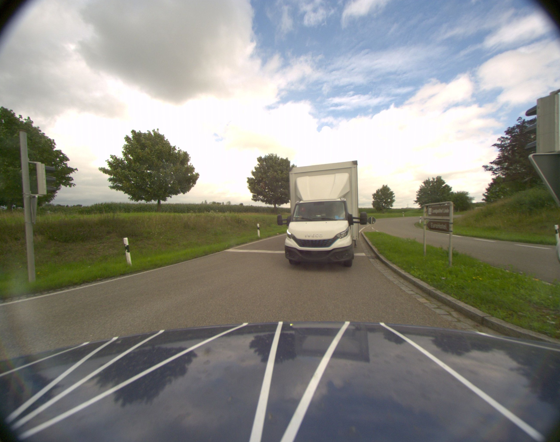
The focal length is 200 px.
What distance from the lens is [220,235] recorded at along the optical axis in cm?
1446

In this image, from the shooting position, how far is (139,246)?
31.8ft

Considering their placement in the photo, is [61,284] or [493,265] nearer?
[61,284]

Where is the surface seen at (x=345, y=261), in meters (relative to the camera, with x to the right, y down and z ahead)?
(1.93, 1.19, 5.80)

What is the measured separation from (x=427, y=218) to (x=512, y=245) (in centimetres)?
961

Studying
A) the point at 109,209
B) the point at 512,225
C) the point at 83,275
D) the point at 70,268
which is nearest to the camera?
the point at 83,275

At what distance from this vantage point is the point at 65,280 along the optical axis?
5.29 m

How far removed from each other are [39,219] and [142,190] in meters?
11.2

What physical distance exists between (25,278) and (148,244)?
5092mm

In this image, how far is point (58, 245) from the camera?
7845 millimetres

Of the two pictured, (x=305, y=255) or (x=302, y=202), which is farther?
(x=302, y=202)

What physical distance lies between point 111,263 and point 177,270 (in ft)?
11.0

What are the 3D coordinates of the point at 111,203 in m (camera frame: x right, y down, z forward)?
(-24.75, -2.64, 29.20)

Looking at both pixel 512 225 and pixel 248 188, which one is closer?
pixel 512 225

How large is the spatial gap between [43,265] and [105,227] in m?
3.11

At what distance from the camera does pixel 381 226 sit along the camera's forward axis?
24.2 meters

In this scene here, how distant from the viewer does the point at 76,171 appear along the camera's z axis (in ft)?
42.8

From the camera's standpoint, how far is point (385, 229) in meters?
20.3

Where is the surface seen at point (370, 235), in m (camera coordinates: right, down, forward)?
(6.14, 1.01, 13.34)

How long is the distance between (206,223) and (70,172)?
887 centimetres

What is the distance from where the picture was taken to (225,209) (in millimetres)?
39463

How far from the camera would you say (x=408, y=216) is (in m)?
45.4

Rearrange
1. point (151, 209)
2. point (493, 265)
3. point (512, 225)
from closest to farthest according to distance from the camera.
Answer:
point (493, 265) → point (512, 225) → point (151, 209)
